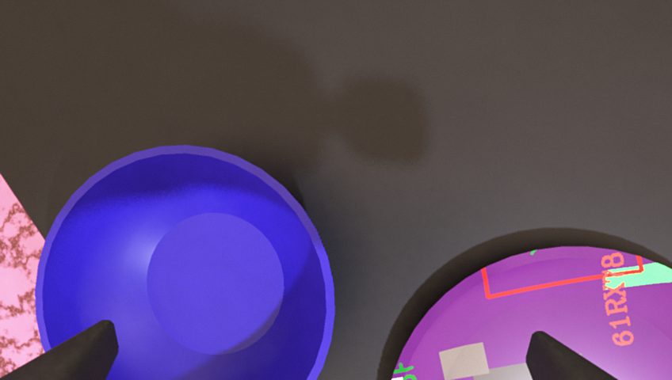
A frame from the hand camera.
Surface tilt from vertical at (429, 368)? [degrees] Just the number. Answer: 67
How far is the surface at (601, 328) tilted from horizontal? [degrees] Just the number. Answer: 0
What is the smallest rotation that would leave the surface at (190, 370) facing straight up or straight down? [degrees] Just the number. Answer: 37
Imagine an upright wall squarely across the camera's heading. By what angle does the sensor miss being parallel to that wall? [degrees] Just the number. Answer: 83
